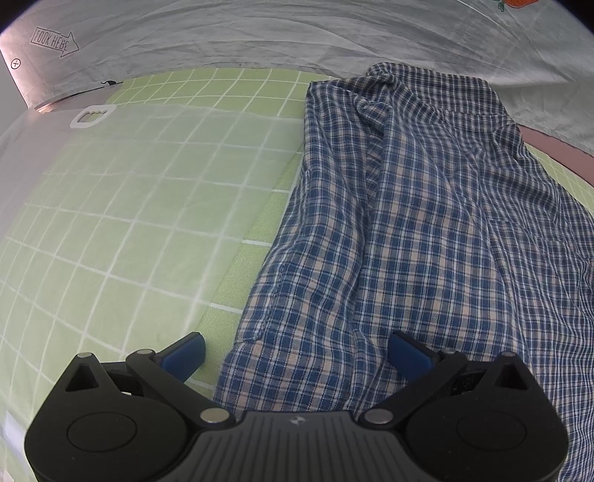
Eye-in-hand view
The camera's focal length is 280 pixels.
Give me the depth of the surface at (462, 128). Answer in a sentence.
The range from the camera to the surface at (462, 128) is 24.2 centimetres.
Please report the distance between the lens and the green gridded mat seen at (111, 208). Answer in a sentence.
The distance between the lens and the green gridded mat seen at (111, 208) is 19.0 centimetres.
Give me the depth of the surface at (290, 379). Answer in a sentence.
The picture puts the surface at (290, 379) at a depth of 12.1 centimetres.
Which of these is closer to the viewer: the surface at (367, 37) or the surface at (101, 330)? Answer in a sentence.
Comparing how far the surface at (367, 37) and the surface at (101, 330) are from the camera, the nearer is the surface at (101, 330).
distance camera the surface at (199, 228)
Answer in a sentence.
The surface at (199, 228) has a depth from the camera of 18.1 centimetres.
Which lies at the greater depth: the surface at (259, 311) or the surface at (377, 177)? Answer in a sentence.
Between the surface at (259, 311) and the surface at (377, 177), the one lying at greater depth is the surface at (377, 177).
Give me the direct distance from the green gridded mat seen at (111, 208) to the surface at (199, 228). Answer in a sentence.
The distance from the green gridded mat seen at (111, 208) to the surface at (199, 228) is 9.1 centimetres.
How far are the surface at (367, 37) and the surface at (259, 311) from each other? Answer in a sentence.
The distance of the surface at (367, 37) from the surface at (259, 311) is about 34.5 centimetres.
